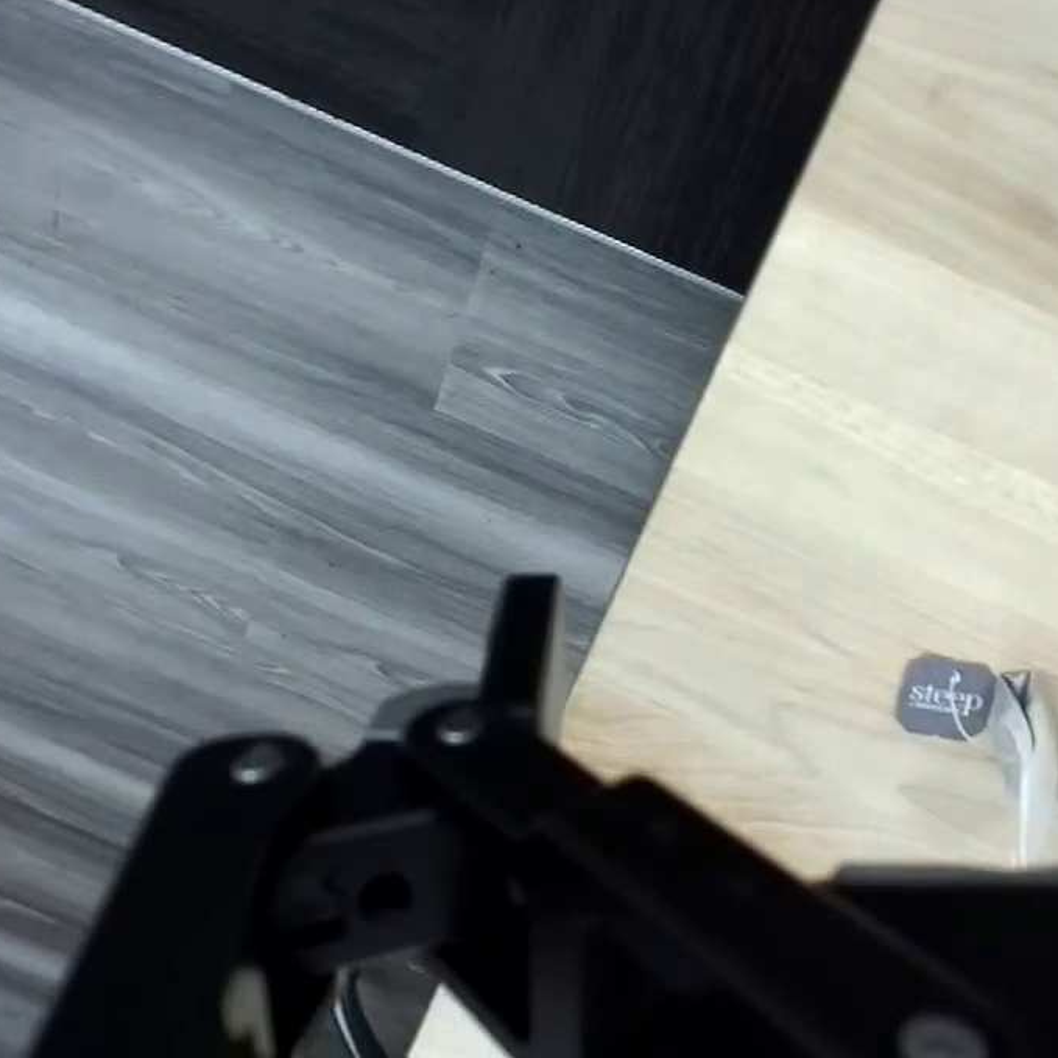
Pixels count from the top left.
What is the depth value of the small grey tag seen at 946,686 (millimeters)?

about 348 millimeters

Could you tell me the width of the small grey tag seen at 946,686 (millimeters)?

about 28 millimeters

